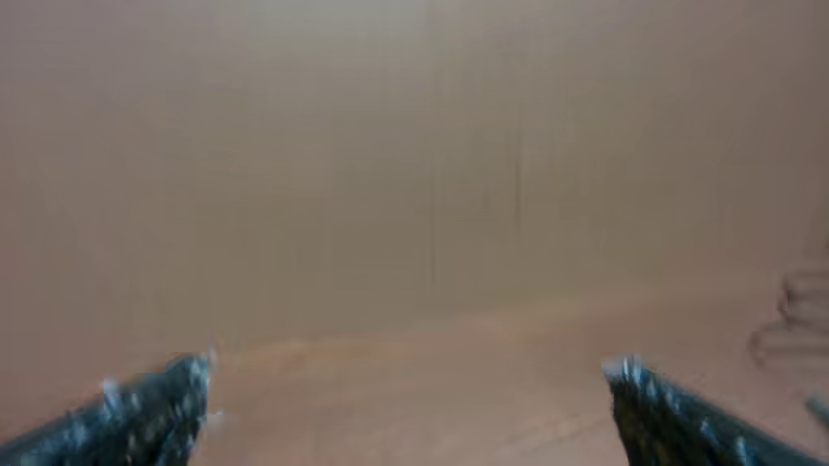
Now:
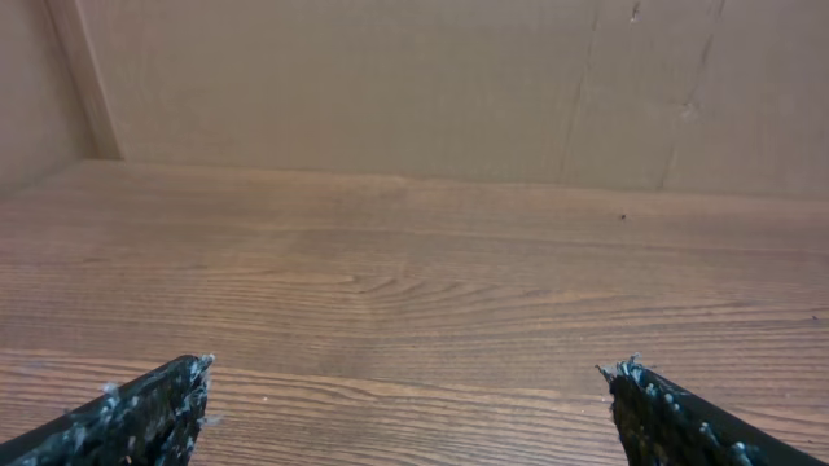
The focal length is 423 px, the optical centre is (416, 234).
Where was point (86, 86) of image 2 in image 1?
out of view
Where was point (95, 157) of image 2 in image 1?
out of view
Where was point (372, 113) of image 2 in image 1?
[264, 301]
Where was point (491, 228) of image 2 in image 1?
[387, 393]
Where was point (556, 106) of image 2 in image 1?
[421, 267]
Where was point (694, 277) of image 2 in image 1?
[550, 403]
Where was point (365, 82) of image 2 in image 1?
[254, 278]
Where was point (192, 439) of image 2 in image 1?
on the gripper
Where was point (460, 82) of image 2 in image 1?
[338, 263]
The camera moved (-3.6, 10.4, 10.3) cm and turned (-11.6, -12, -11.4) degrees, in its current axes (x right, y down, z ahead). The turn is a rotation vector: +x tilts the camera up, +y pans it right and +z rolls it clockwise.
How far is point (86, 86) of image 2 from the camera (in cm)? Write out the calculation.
Same point in image 1: out of view, so can't triangulate
Depth by eye ≈ 60.2 cm
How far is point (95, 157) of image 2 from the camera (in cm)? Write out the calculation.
Same point in image 1: out of view, so can't triangulate
Depth by eye ≈ 65.5 cm
